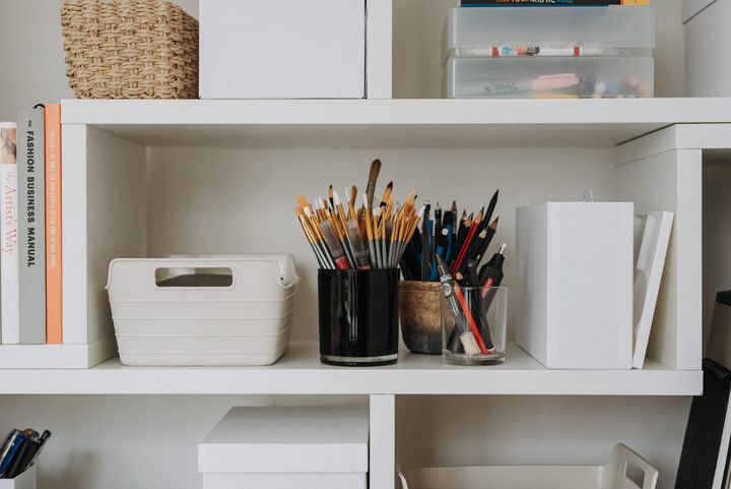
Which of these two is further from the camera: the spot at pixel (182, 220), the bundle of paintbrush near (358, 230)? The spot at pixel (182, 220)
Guess how far the clear plastic storage bin near (549, 52) is from the lens. (in metres) 1.22m
Camera-to-glass tumbler range? (in metres) 1.21m
how far is the clear plastic storage bin near (549, 52) from the white cardboard box near (577, 284) in real life
(in metres) 0.26m
Estimate the camera's range to the white cardboard box near (577, 284). (in metres) 1.18m
